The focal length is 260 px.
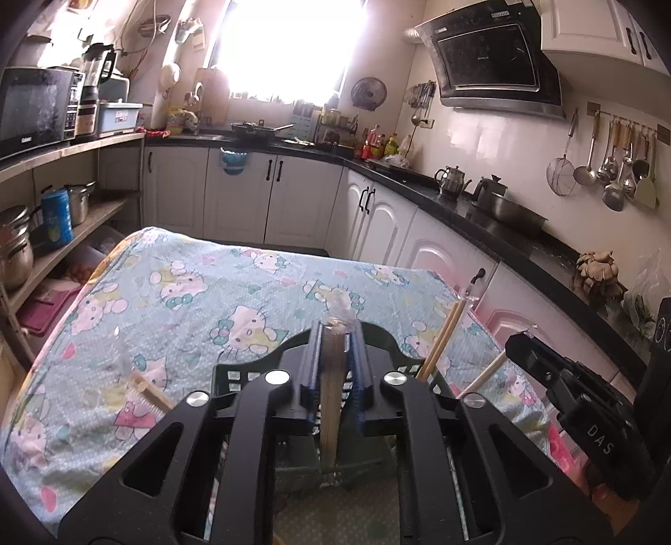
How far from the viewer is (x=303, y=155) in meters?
1.428

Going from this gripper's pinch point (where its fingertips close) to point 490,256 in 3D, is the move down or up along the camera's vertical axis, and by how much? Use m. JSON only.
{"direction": "up", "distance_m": 0.061}

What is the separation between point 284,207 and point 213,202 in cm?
45.3

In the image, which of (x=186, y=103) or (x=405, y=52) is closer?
(x=186, y=103)

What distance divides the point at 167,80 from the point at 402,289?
1955mm

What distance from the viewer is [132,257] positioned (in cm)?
38.8

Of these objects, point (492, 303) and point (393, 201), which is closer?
point (492, 303)

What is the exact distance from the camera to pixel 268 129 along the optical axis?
1372 mm

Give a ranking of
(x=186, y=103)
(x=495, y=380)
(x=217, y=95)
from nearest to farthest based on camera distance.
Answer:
(x=495, y=380), (x=186, y=103), (x=217, y=95)

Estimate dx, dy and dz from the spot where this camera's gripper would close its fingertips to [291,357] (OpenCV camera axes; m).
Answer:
(-0.016, 0.000, -0.036)

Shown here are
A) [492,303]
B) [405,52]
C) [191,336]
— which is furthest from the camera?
[405,52]

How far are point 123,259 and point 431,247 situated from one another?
0.814 metres

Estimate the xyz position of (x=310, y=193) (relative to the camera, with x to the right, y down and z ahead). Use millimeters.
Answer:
(-151, -463, 1557)

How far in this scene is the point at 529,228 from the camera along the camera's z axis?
2.475ft

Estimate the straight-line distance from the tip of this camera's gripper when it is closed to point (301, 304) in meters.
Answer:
0.306

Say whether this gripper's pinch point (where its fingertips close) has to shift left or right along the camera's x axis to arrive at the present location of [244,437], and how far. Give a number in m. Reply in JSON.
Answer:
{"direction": "left", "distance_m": 0.022}

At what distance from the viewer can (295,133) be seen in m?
1.811

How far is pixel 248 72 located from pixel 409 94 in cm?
133.2

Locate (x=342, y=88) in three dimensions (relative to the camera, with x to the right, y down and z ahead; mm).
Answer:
(57, -1441, 1718)

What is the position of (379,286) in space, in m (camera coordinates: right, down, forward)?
(0.097, 0.040, 0.553)

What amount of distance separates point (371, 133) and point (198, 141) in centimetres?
114.5

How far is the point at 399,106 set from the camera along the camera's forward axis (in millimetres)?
1857

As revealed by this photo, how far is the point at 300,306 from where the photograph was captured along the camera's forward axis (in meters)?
0.424

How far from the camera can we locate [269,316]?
383mm

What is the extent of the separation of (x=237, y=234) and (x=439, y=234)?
4.142 ft

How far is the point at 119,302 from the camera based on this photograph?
298 millimetres

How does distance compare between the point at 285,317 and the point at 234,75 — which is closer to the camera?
the point at 285,317
